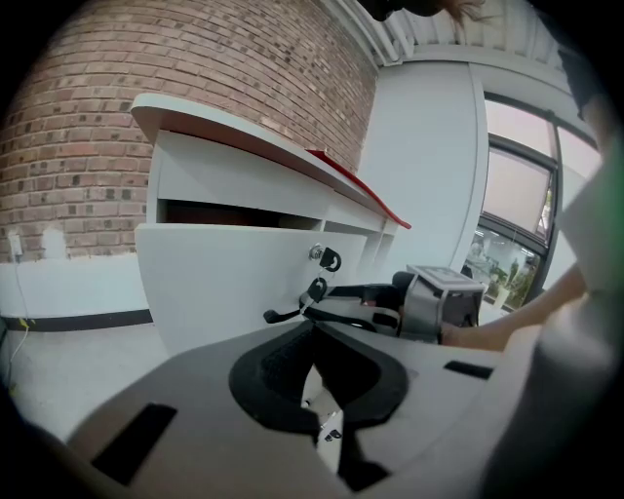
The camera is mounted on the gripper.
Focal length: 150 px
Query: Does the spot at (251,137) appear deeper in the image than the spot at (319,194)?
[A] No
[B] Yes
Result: A
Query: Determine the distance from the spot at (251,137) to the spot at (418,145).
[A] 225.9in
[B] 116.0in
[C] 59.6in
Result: C
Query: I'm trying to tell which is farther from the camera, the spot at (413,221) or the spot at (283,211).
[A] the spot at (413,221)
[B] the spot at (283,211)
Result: A
